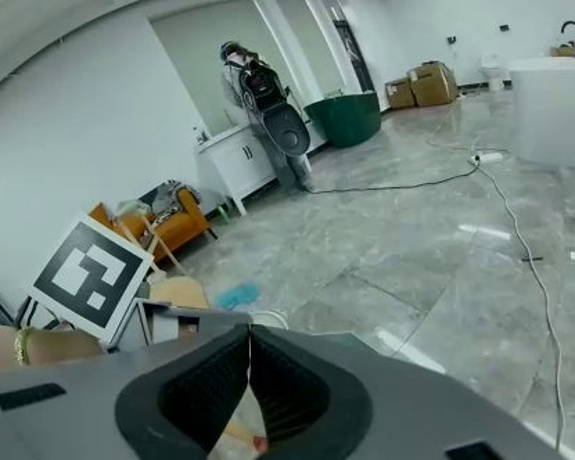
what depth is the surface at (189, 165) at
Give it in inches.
Close to 81.4 inches.

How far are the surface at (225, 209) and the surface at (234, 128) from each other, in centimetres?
It's about 97.8 centimetres.

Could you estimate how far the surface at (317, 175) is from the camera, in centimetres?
It's about 217.1 centimetres away.

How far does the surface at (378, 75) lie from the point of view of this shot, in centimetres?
342.0 centimetres or so.

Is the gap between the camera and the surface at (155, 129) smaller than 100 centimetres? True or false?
false

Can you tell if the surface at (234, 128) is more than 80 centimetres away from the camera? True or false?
true

